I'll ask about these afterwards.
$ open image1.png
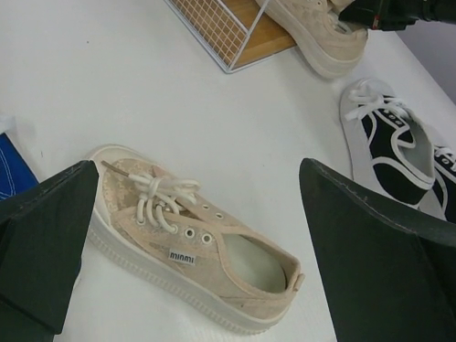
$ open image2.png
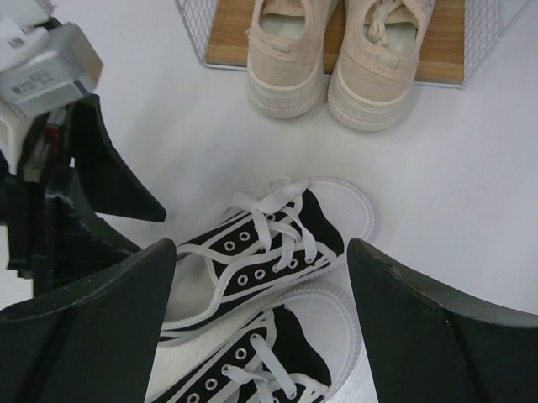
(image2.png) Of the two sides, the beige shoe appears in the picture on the right.
